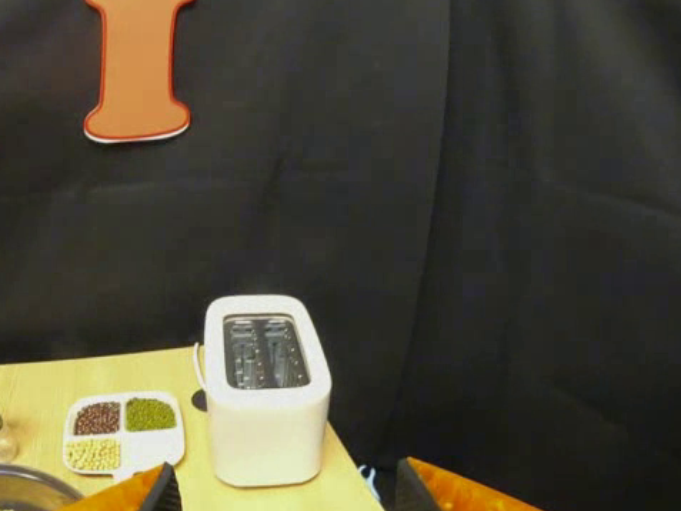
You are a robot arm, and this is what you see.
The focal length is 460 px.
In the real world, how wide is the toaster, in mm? 118 mm
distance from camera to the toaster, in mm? 409 mm
